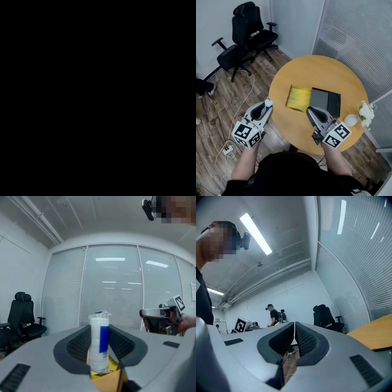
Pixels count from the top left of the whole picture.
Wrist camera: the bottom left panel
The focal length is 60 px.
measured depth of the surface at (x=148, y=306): 0.9 m
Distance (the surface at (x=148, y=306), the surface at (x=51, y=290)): 2.0 m
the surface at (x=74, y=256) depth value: 1.3 m
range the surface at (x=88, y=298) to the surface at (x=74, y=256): 1.0 m
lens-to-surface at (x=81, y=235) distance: 1.3 m
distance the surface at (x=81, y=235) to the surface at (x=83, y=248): 0.5 m
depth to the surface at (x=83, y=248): 1.3 m
